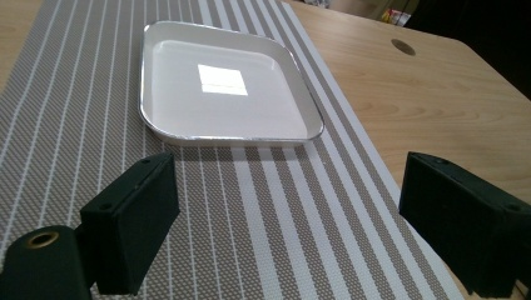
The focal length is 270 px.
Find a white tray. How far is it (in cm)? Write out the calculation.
Position in the image: (226, 96)
Endpoints: (142, 83), (303, 83)
Size in the image = 303 - 142 = 161 px
Actual size ≈ 15.3 cm
Distance = focal length · actual size / size in the image = 270 · 15.3 / 161 = 25.7 cm
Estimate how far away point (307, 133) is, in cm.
25.0
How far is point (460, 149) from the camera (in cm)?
32.5
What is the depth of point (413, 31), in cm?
54.9
